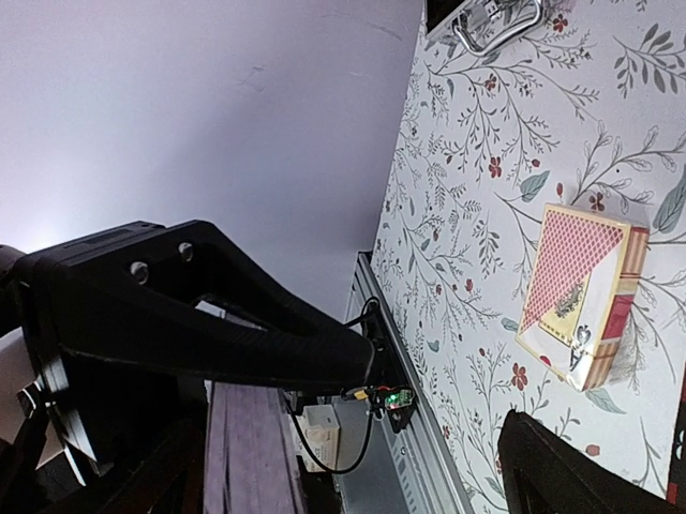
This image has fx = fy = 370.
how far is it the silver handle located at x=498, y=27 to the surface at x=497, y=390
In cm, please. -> Around 29.9 cm
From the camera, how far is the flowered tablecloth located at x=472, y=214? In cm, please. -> Around 30.7 cm
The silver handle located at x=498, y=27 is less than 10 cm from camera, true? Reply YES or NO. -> NO
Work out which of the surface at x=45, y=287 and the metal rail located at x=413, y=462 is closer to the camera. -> The surface at x=45, y=287
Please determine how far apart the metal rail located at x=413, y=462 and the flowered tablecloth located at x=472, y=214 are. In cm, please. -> Around 29.0 cm
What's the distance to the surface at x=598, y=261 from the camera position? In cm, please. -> Around 15.3 cm
